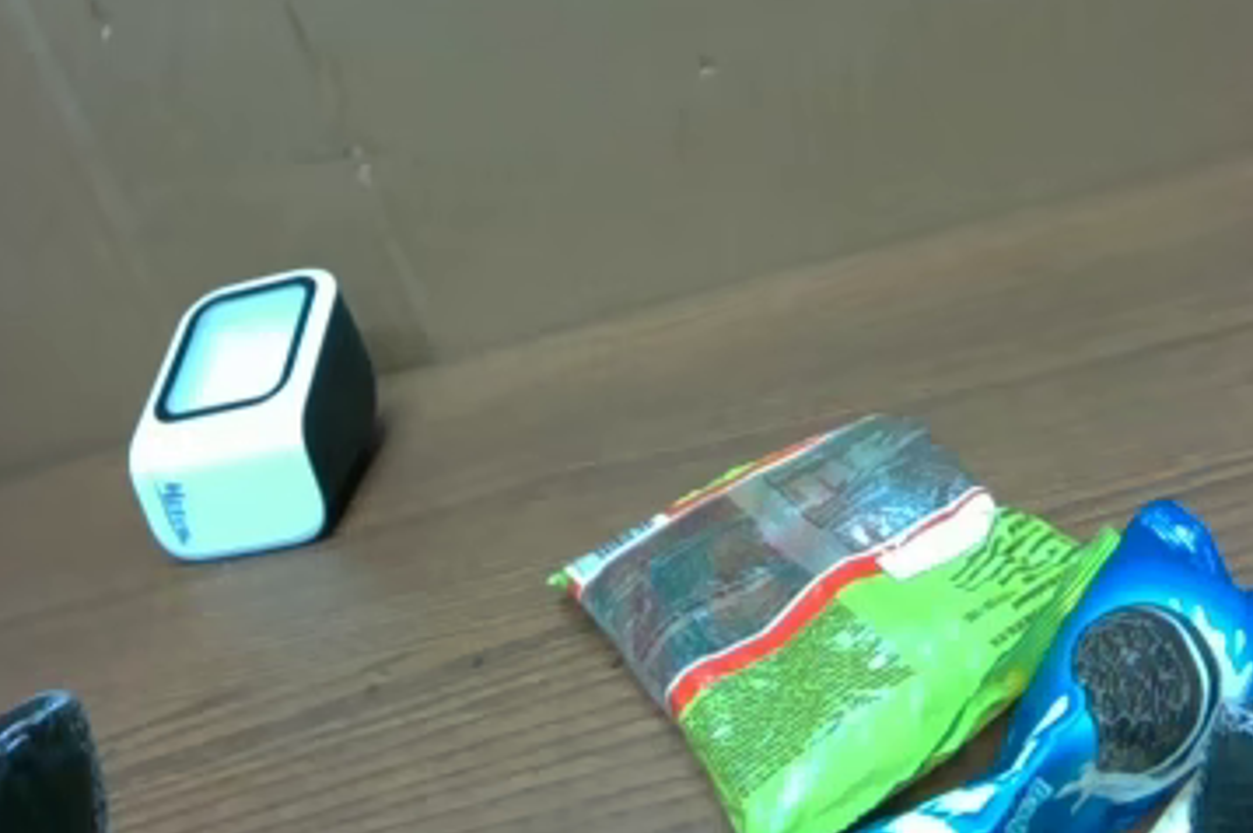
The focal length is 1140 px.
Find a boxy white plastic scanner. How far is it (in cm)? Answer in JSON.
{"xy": [250, 449], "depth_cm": 49.5}
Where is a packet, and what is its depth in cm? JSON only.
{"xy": [834, 603], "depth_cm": 33.8}
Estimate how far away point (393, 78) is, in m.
0.590
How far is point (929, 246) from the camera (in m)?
0.604
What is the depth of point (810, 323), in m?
0.564
